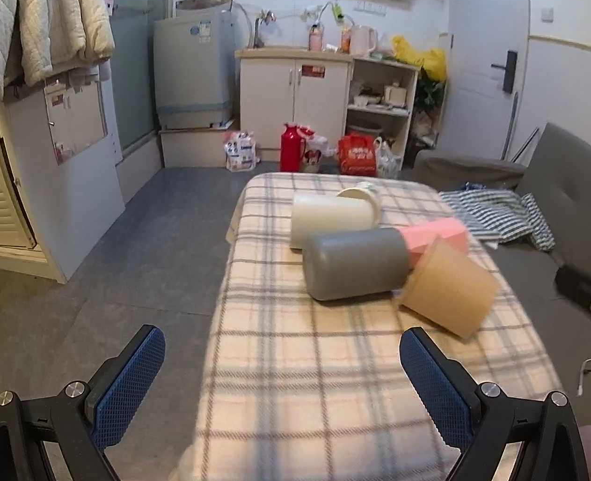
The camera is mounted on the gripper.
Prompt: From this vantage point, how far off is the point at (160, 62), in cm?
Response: Roughly 144.2 cm.

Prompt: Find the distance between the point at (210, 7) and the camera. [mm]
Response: Around 1535 mm.

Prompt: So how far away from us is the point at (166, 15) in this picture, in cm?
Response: I'd say 147.6 cm.

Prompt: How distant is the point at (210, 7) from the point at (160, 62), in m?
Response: Looks like 0.628 m.

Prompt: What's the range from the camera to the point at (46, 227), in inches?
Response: Estimated at 30.9 in.

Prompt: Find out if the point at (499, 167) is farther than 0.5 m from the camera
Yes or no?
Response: Yes.

